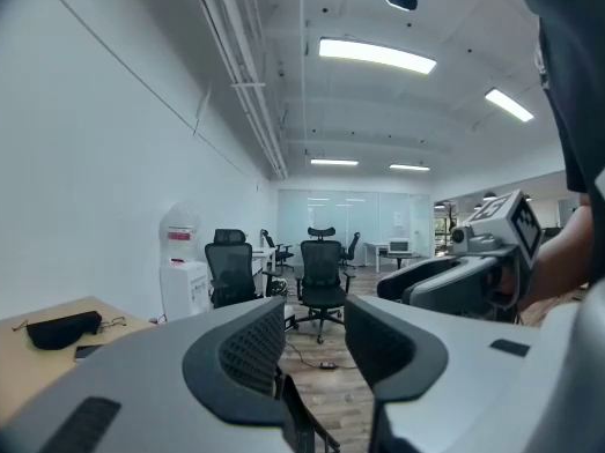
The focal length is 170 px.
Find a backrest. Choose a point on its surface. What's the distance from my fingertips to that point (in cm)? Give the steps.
Where the fingertips would meet: pixel (326, 294), depth ≈ 11.0 cm
Backrest: pixel (321, 257), depth ≈ 219.7 cm
Ahead = object depth - fingertip depth = 219.7 - 11.0 = 208.7 cm
Right of the fingertips ≈ 7.9 cm
Down from the fingertips ≈ 50.2 cm
Straight-line distance = √(ahead² + right² + down²) = √(208.7² + 7.9² + 50.2²) = 214.8 cm
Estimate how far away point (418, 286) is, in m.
0.128
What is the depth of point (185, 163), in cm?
146.0
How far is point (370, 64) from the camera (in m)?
2.244
